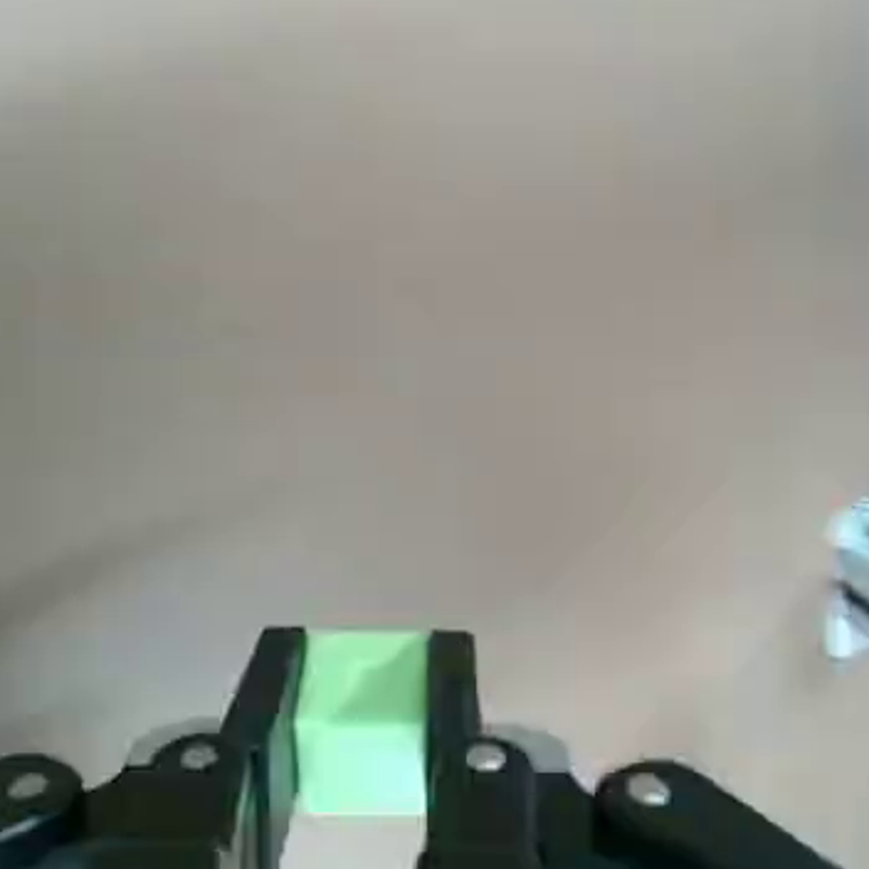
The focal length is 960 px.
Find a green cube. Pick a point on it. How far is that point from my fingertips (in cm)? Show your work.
Where the fingertips would meet: at (370, 682), depth: about 15.6 cm
Green cube: at (359, 724), depth: about 13.0 cm
Ahead = object depth - fingertip depth = 13.0 - 15.6 = -2.6 cm
Right of the fingertips: about 0.0 cm
Down from the fingertips: about -0.3 cm
Distance = sqrt(ahead^2 + right^2 + down^2) = sqrt((-2.6)^2 + 0.0^2 + (-0.3)^2) = 2.6 cm
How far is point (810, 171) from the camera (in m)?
0.34
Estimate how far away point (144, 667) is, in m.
0.30
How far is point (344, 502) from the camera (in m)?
0.31
